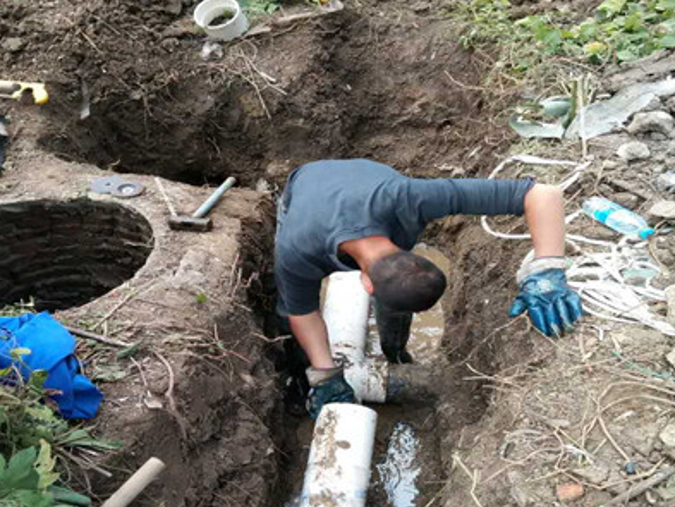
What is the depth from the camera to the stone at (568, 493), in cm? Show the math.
Edges: (555, 494), (584, 489)
True size parallel to the image plane: about 11.5 cm
Apparent size = sqrt((584 - 555)^2 + (494 - 489)^2) = 29 px
Focal length: about 730 px
Distance from the camera = focal length * true size / apparent size = 730 * 11.5 / 29 = 289.5 cm
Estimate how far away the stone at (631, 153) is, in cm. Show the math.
Edges: (615, 154), (649, 149)
True size parallel to the image plane: about 18.8 cm
Apparent size = sqrt((649 - 615)^2 + (154 - 149)^2) = 34 px
Distance from the camera = focal length * true size / apparent size = 730 * 18.8 / 34 = 403.6 cm
